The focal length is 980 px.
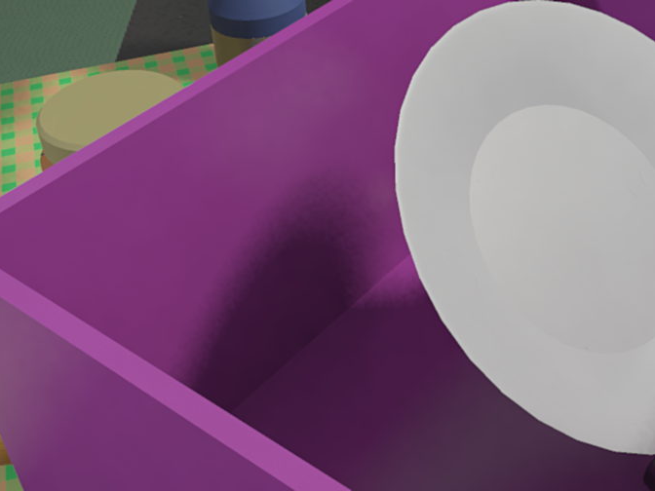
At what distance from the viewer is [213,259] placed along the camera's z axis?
1.362 feet

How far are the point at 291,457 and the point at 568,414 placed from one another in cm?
15.3

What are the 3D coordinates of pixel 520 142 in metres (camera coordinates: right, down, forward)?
(0.079, -0.042, 0.403)

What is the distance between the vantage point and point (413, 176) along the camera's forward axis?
0.358 meters

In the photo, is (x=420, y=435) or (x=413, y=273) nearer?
(x=420, y=435)

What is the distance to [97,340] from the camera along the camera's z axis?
268 mm

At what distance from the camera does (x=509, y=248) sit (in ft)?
1.254

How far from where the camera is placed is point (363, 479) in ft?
1.415

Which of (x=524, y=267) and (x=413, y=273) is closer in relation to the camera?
(x=524, y=267)

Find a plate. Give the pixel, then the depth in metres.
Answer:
[581,223], 0.402 metres

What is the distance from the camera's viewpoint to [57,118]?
40.5 centimetres

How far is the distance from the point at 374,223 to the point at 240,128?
13.1cm

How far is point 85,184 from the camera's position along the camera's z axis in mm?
343

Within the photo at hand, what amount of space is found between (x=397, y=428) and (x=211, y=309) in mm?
104

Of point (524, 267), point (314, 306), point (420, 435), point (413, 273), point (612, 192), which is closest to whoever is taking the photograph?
point (524, 267)

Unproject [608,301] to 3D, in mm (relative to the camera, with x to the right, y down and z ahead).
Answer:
(112, 22, 395)

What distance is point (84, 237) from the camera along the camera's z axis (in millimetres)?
352

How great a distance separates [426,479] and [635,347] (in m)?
0.107
